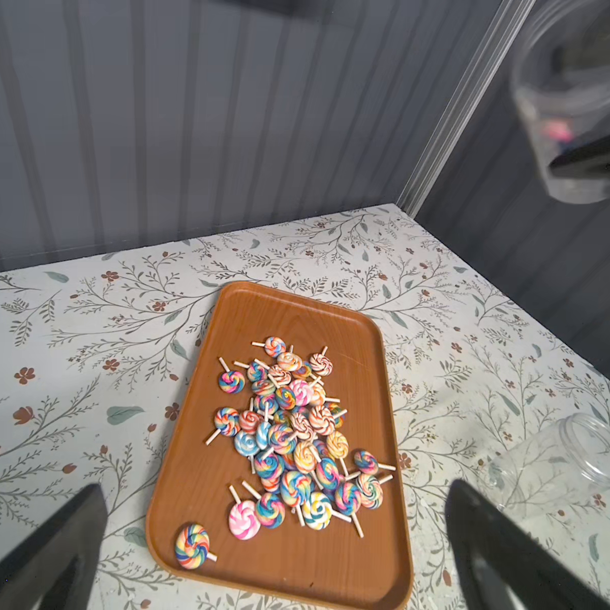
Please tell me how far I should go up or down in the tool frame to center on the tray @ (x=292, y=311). down: 12.7 cm
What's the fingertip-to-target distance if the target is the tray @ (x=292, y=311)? 36.6 cm
